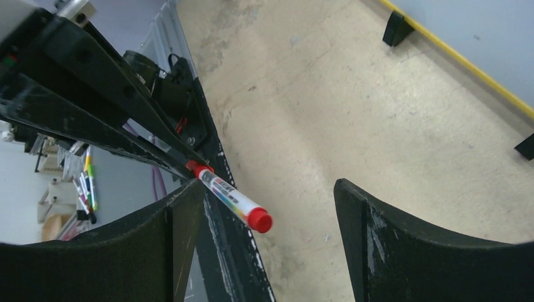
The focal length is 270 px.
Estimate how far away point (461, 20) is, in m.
0.218
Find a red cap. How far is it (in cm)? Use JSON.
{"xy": [260, 219], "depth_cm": 12.2}
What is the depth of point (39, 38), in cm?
13.4
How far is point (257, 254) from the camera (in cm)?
34.8
